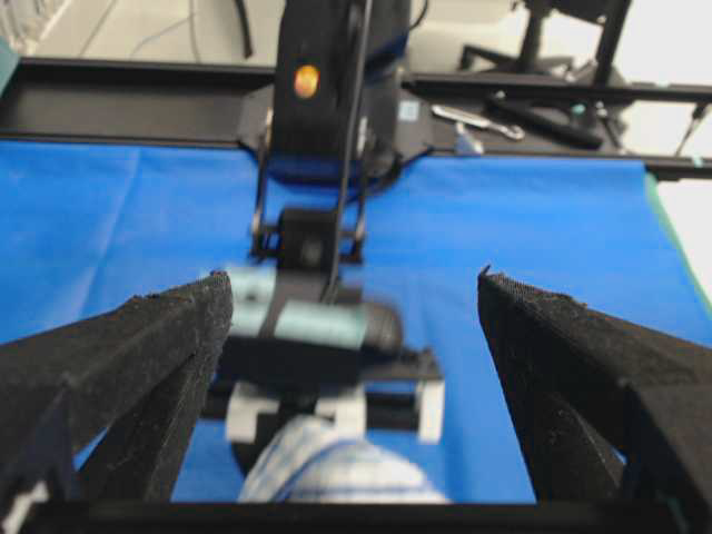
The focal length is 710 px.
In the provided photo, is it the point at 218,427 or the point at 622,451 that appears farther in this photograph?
the point at 218,427

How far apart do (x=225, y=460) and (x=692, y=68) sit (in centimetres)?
87.6

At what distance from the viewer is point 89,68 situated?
0.861 metres

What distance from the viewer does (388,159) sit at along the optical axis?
27.91 inches

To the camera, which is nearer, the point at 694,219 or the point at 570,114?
the point at 694,219

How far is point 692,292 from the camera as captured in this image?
0.602 m

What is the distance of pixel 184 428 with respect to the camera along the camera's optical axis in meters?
0.137

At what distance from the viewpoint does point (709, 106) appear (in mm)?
890

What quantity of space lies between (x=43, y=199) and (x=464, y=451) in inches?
17.51

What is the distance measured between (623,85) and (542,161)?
24.4 cm

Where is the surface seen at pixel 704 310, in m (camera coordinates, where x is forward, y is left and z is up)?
(0.585, -0.300, -0.040)

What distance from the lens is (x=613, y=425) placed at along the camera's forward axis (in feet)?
0.304

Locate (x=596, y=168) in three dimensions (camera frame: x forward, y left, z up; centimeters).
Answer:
(73.0, -26.2, 9.7)

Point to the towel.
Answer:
[328,478]

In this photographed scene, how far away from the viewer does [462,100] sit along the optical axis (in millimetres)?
873

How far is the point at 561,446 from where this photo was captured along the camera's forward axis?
12.7cm

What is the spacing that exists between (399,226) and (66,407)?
22.48 inches

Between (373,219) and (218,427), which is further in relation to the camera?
(373,219)
